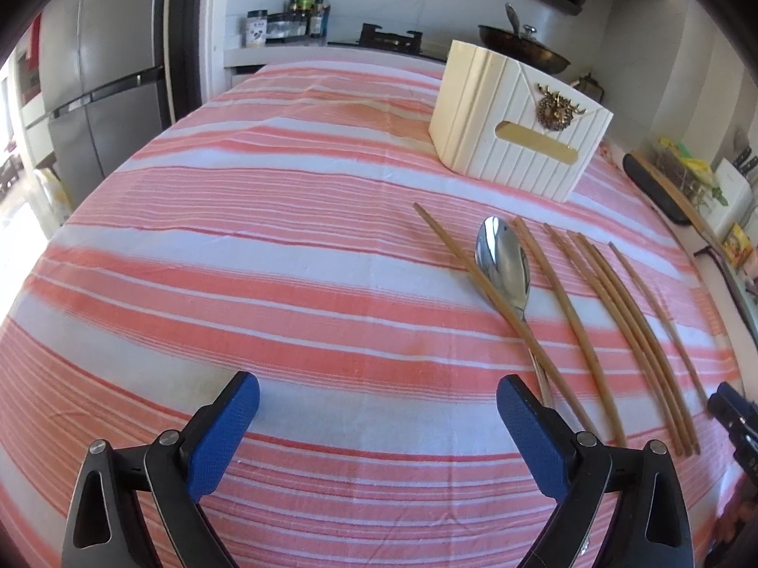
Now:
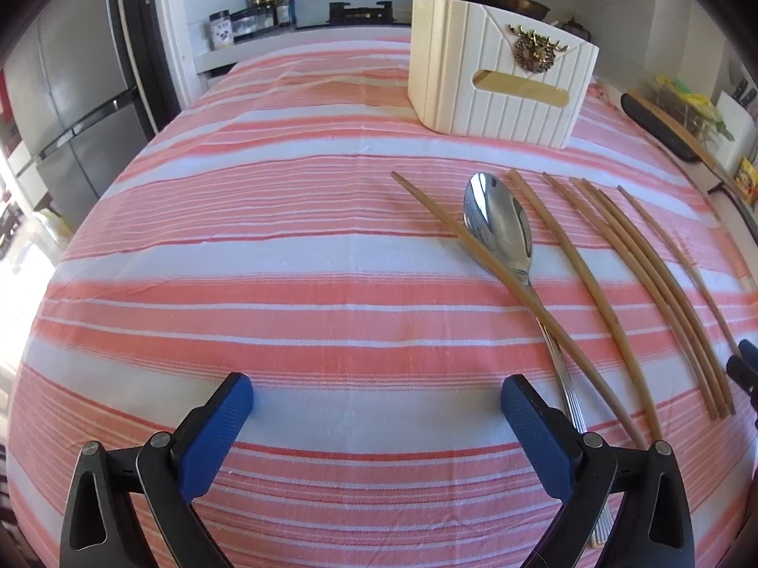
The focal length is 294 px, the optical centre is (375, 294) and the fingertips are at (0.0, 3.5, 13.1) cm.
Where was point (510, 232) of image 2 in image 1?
[513, 273]
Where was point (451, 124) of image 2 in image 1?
[467, 166]
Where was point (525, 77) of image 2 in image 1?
[542, 133]
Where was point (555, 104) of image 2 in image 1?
[564, 161]
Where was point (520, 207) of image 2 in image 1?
[523, 252]
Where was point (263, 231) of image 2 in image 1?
[288, 236]
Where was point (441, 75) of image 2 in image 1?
[467, 120]
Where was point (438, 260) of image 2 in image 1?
[448, 289]
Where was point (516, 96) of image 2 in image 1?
[531, 149]
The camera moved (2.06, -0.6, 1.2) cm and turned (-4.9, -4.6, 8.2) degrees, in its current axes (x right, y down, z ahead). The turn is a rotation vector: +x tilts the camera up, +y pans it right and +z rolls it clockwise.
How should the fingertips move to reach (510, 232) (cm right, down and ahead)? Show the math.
Same point in image 1: (513, 273)
Lens distortion: small
Without the rotation = (513, 273) rotated by (4.9, 4.6, -8.2) degrees = (538, 224)
Shift in x = 538 - 510 = 28 px
Pixels from centre = 538 - 375 = 163 px
Depth = (focal length * move right - pixels from centre * move ahead) / shift = (294 * 2.06 - 163 * 1.2) / 28 = (605.64 - 195.6) / 28 = 410.04 / 28 = 14.6 cm
Right of the camera: about 7.3 cm
Down from the camera: about -3.4 cm
Offset = (right, down, depth) - fingertips = (7.3, -3.4, 14.6) - (0.0, 3.5, 13.1) = (7.3, -6.9, 1.5) cm
Would closing now pinch that exact spot? no
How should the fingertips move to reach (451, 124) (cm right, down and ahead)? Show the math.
Same point in image 1: (467, 166)
Lens distortion: too large to triangulate
Depth: about 21.5 cm
Right of the camera: about 6.4 cm
Down from the camera: about -14.5 cm
Offset = (right, down, depth) - fingertips = (6.4, -14.5, 21.5) - (0.0, 3.5, 13.1) = (6.4, -18.0, 8.4) cm
Would closing now pinch that exact spot? no
